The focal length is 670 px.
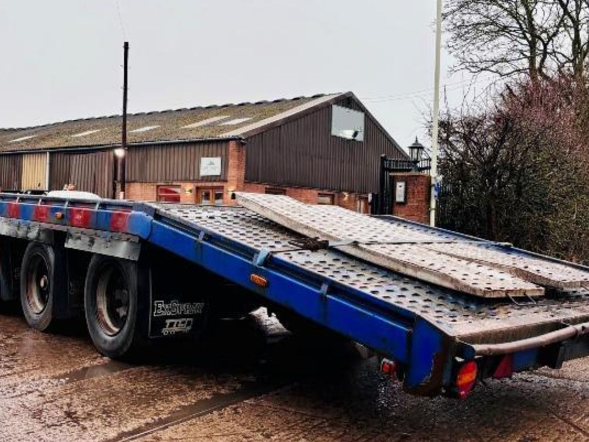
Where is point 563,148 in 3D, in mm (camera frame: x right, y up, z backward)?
(5939, 1623, -15049)

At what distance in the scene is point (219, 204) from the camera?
22.8ft

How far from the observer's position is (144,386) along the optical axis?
5.38 meters

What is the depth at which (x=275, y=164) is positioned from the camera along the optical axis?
2583 centimetres

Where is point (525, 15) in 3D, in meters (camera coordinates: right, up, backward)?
(8.22, 7.30, -23.93)

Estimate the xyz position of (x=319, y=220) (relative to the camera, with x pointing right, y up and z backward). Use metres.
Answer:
(0.21, 0.01, -5.68)

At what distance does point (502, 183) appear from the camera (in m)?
15.2

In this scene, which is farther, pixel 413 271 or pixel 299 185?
pixel 299 185

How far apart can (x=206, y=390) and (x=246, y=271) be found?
1335 mm

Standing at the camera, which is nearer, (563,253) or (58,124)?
(563,253)

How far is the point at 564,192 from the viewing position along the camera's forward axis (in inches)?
584

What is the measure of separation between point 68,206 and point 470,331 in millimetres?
4347

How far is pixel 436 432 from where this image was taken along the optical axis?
4603mm

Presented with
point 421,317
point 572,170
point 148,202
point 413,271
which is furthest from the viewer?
point 572,170

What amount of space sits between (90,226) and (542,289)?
388 cm

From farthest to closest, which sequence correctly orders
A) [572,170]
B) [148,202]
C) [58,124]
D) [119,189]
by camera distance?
[58,124] > [119,189] > [572,170] > [148,202]

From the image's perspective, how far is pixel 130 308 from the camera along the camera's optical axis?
5722 mm

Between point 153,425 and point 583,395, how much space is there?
3479 mm

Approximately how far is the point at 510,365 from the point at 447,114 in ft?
47.9

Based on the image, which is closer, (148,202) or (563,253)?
(148,202)

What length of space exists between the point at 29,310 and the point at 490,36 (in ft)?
69.1

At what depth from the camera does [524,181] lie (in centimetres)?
1487

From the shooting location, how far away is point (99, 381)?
547 cm
